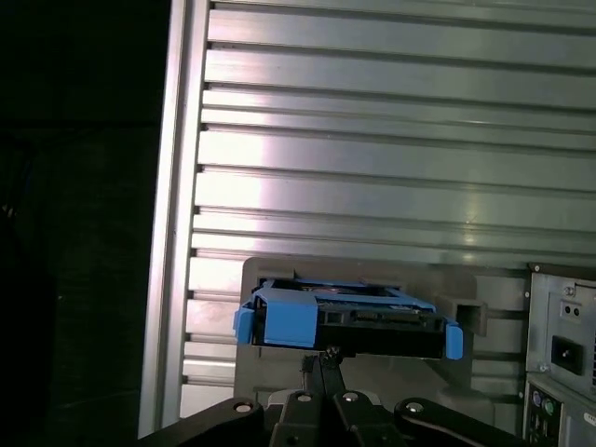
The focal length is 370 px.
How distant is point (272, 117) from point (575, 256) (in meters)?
0.318

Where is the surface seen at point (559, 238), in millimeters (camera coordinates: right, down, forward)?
(250, 11, 349)

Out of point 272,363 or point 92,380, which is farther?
point 92,380

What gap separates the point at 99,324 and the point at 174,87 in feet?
3.421

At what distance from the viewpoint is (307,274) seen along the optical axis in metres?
0.343

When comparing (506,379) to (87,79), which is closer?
(506,379)

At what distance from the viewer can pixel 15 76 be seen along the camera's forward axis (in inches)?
46.02

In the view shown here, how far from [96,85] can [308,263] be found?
3.803 feet

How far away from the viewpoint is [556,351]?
316 mm

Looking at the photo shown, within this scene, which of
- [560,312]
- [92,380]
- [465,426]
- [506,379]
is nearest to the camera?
[465,426]

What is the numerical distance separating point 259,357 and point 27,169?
3.643 ft

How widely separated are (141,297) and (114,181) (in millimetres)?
378

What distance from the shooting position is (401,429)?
10.6cm

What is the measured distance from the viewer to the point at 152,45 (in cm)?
116.7

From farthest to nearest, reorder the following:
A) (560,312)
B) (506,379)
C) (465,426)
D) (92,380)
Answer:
1. (92,380)
2. (506,379)
3. (560,312)
4. (465,426)

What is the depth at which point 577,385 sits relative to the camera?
29.2cm

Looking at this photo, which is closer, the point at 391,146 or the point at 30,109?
the point at 391,146

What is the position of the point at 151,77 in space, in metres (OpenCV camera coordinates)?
(-0.468, -0.477, 1.164)

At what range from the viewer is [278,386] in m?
0.333

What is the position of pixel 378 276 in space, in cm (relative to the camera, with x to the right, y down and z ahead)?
(7.5, 4.5, 34.5)

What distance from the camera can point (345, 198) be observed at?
348mm

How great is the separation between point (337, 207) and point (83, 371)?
1.162m

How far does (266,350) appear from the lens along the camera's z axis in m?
0.326
